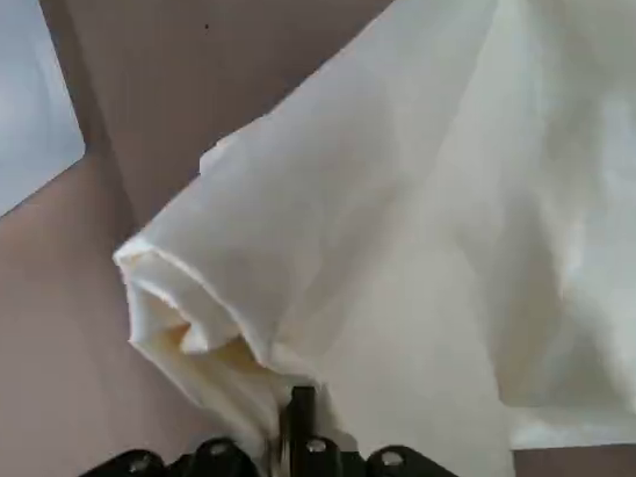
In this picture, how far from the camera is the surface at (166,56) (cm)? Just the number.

35.5

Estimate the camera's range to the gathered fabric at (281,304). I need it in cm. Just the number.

12.9

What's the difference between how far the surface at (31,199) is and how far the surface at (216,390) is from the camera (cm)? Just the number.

35.5

